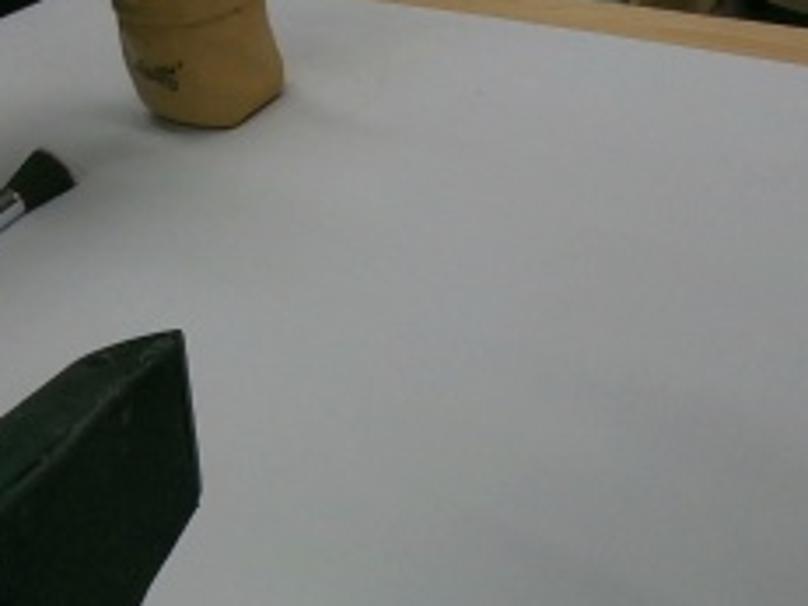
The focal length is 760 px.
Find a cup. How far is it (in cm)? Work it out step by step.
Pixel: (201, 57)
Edge pixels: (123, 55), (268, 15)
Size in pixels = √((268 - 123)² + (55 - 15)²) = 150 px
Actual size ≈ 7.8 cm
Distance from the camera = focal length × actual size / size in pixels = 760 × 7.8 / 150 = 39.5 cm
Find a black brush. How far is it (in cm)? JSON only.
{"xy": [43, 180], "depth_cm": 36.9}
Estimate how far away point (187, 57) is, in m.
0.38
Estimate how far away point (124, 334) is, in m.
0.29
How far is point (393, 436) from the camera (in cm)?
24.5
